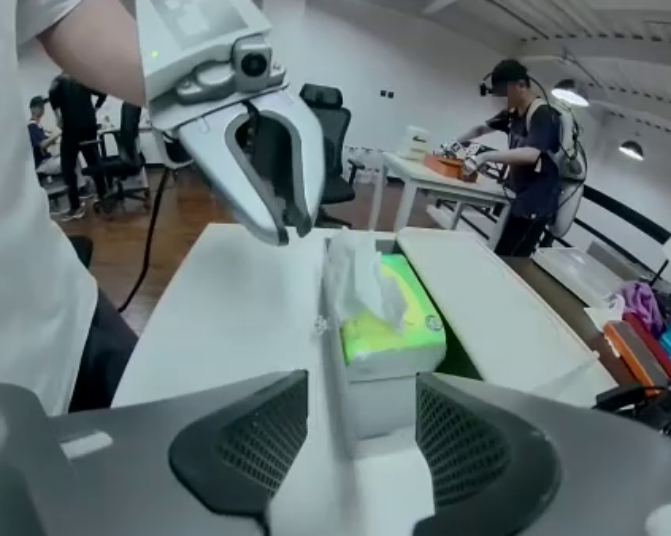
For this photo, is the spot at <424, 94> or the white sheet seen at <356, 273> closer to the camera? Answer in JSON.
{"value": "white sheet seen at <356, 273>"}

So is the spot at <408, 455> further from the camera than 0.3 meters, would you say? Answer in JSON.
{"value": false}

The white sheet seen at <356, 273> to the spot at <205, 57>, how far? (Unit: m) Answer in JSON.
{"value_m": 0.21}

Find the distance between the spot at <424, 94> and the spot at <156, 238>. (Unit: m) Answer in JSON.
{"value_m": 4.03}

